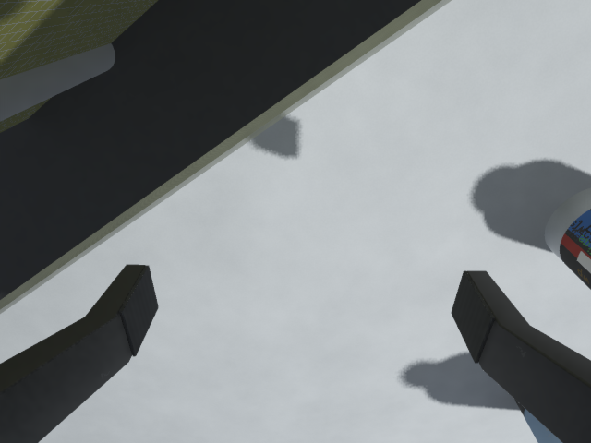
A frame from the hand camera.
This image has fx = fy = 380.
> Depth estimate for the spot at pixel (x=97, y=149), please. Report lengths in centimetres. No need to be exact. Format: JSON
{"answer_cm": 100}
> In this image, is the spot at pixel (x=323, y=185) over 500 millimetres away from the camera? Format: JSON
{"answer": false}
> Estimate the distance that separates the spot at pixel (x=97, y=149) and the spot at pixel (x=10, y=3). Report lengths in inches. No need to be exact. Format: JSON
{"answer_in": 27}
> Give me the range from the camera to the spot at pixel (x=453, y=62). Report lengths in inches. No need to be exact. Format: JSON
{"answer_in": 7}
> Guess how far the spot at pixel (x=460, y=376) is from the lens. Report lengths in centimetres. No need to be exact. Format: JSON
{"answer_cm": 30}
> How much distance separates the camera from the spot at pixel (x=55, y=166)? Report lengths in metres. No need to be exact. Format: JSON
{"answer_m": 1.03}
